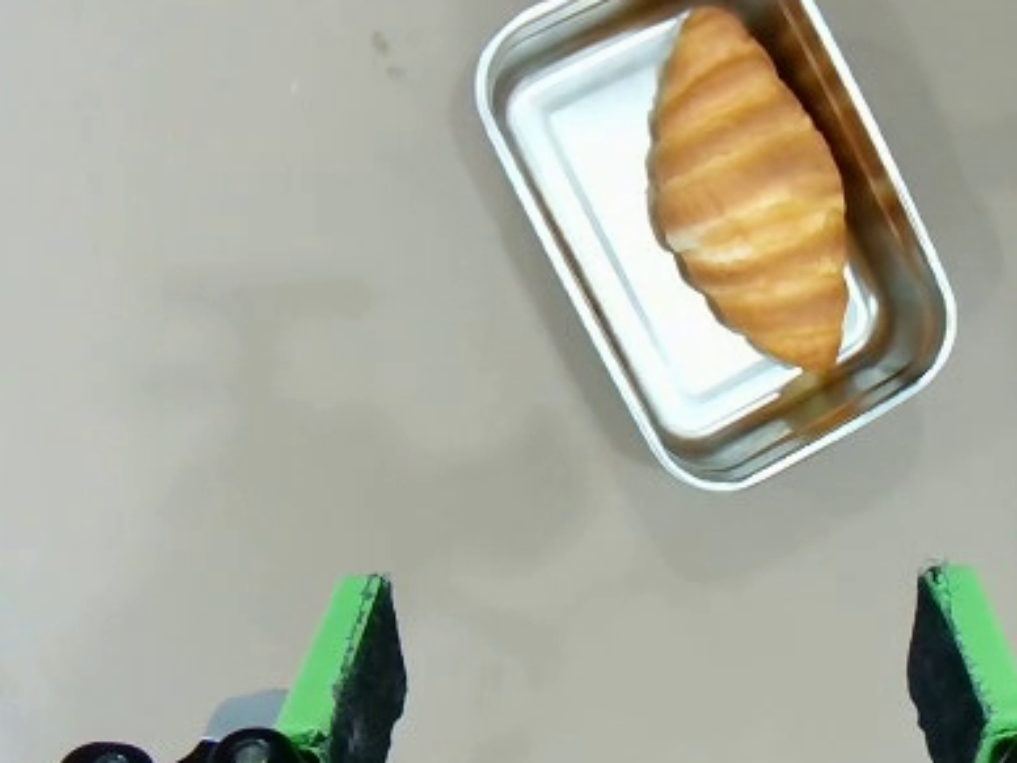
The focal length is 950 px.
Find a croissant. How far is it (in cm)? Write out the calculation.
Location: (745, 182)
Edges: (735, 17), (756, 346)
Span in the image = sqrt((756 - 735)**2 + (346 - 17)**2) = 330 px
Actual span ~ 12.6 cm
Distance = focal length * actual span / span in the image = 950 * 12.6 / 330 = 36.3 cm
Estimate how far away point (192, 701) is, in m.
0.362
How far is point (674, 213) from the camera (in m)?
0.349
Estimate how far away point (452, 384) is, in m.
0.370
